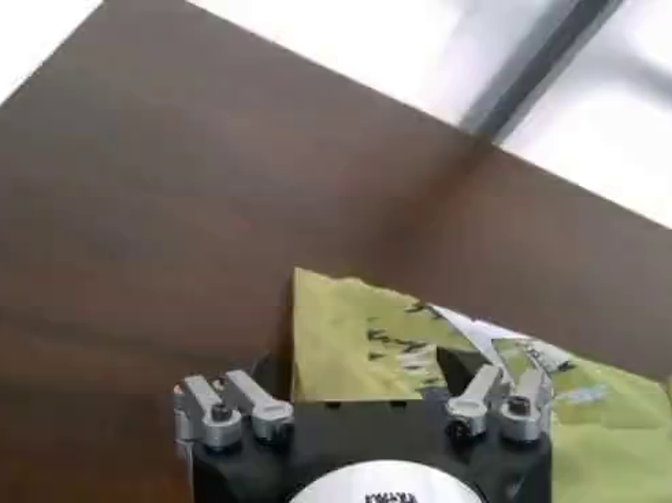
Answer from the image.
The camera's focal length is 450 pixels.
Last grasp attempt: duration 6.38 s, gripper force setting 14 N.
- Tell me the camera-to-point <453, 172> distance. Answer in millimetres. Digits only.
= 502
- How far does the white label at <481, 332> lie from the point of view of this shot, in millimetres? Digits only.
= 352
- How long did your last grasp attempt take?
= 6.38 s
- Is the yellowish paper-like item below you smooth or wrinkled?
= It looks wrinkled and creased.
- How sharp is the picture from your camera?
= The picture is rather blurry, with little fine detail.
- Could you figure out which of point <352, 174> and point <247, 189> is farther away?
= point <352, 174>
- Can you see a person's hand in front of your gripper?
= No, there is no hand in view.
